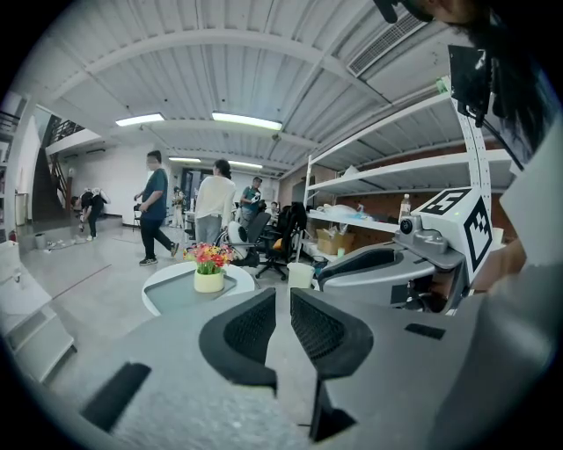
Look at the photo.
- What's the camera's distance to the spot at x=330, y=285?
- Close to 0.11 meters.
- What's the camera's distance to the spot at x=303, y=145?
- Close to 3.08 meters.
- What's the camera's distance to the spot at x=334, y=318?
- Close to 0.06 meters.
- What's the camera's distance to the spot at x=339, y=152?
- Close to 1.51 meters.
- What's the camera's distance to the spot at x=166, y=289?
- Close to 0.41 meters.
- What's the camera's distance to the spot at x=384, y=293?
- Close to 0.09 meters.
